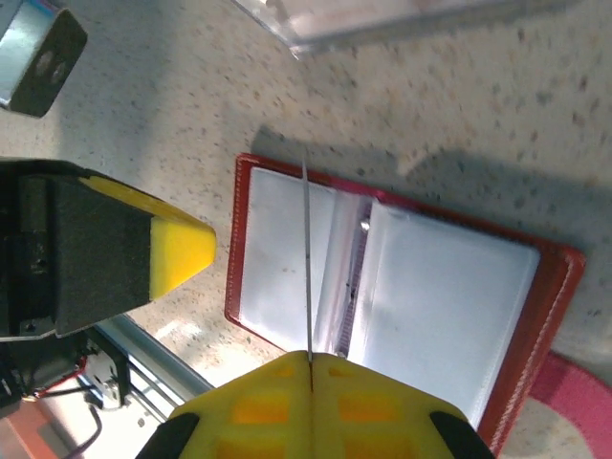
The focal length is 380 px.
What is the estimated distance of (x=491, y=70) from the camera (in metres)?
0.12

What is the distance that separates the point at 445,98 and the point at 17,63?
0.491 feet

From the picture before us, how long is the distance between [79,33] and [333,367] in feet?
0.53

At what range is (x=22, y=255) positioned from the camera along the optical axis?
13.5 centimetres

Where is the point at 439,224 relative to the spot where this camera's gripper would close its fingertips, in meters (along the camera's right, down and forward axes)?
(0.048, -0.038, 0.046)

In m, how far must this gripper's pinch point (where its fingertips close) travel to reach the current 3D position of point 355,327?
0.08

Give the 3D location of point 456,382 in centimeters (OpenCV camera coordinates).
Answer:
(6.1, 6.1, 15.2)

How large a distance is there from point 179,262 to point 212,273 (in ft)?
0.29

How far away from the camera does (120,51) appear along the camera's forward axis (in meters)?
0.24

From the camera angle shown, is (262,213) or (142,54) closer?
(262,213)

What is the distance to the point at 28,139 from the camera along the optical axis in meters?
0.38

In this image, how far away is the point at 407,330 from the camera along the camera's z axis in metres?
0.16

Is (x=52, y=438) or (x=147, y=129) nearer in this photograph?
(x=147, y=129)

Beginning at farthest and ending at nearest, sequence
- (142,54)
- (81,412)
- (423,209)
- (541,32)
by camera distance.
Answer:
(81,412) → (142,54) → (423,209) → (541,32)

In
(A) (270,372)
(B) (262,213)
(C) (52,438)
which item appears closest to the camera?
(A) (270,372)

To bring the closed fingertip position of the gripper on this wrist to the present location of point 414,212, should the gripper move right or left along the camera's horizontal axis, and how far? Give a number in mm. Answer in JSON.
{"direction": "right", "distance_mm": 40}

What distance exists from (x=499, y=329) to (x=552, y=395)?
0.03 meters

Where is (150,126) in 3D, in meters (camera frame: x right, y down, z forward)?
(-0.104, -0.071, 0.247)

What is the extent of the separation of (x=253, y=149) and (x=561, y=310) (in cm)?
15.2

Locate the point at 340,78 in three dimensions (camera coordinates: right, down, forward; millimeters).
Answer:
(14, -65, 157)

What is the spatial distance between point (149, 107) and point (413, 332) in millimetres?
210

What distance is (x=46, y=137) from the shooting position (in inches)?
13.82

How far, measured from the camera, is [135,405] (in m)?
0.38

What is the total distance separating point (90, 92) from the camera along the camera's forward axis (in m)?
0.28

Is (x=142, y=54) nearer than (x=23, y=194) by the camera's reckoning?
No

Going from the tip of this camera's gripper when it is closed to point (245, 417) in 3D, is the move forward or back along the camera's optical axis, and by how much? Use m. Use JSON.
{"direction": "back", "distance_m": 0.022}

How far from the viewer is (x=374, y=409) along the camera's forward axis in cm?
7.1
